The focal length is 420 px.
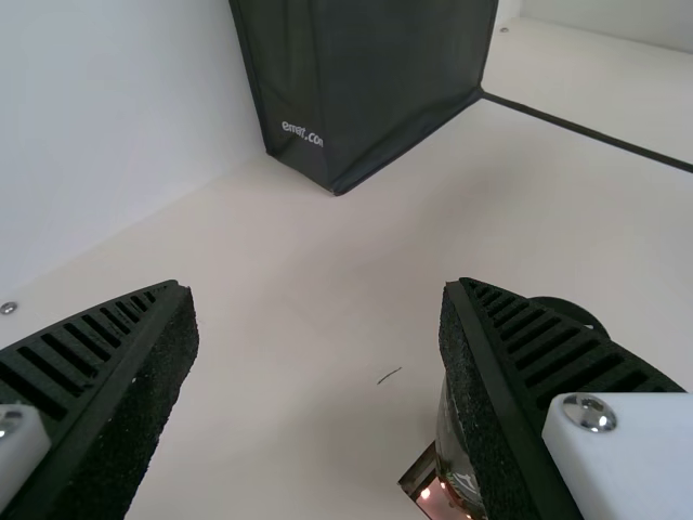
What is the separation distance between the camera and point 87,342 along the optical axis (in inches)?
3.60

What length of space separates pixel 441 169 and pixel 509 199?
8.5 centimetres

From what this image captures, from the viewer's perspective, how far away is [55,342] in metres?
0.09

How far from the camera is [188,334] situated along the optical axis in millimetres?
116

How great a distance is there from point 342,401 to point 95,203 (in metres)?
0.32

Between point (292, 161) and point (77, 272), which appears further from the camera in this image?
point (292, 161)

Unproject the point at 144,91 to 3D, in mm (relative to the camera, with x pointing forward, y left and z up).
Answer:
(400, 193, 155)

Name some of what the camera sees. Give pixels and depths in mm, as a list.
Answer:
- bottle [459, 476]: 216 mm

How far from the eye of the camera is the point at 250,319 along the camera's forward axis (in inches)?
14.44

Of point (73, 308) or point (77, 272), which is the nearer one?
point (73, 308)

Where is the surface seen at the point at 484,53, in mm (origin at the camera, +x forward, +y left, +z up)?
(543, -179, 259)

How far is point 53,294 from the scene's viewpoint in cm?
40.2

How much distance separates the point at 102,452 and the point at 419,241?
0.36 m

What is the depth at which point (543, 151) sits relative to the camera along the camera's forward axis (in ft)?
1.62

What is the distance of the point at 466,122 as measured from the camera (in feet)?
1.79

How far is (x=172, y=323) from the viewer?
10.4cm

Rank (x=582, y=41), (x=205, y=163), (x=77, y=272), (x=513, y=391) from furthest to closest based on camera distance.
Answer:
1. (x=582, y=41)
2. (x=205, y=163)
3. (x=77, y=272)
4. (x=513, y=391)

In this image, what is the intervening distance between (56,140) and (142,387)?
378 mm
